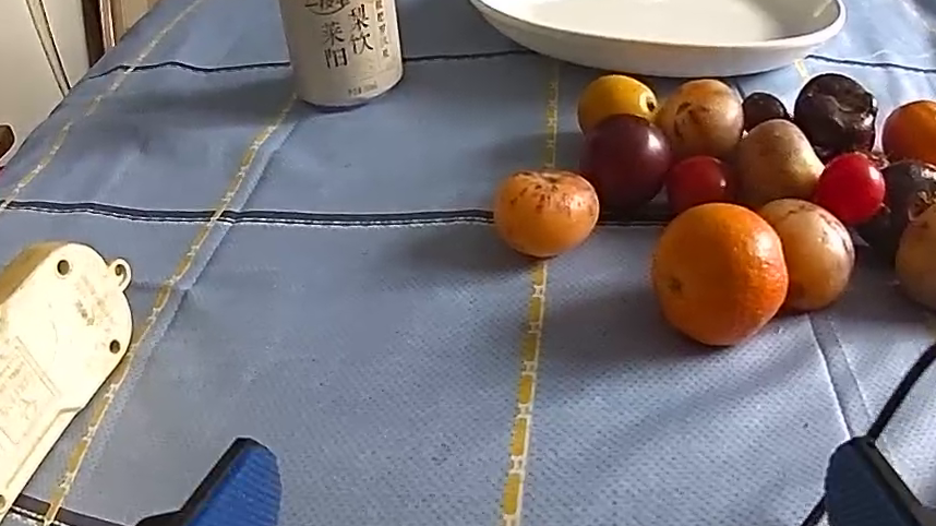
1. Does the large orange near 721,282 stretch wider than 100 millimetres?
no
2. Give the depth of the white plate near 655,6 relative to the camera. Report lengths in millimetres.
471 millimetres
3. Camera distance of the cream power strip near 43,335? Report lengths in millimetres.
186 millimetres
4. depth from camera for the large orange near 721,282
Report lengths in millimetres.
209 millimetres
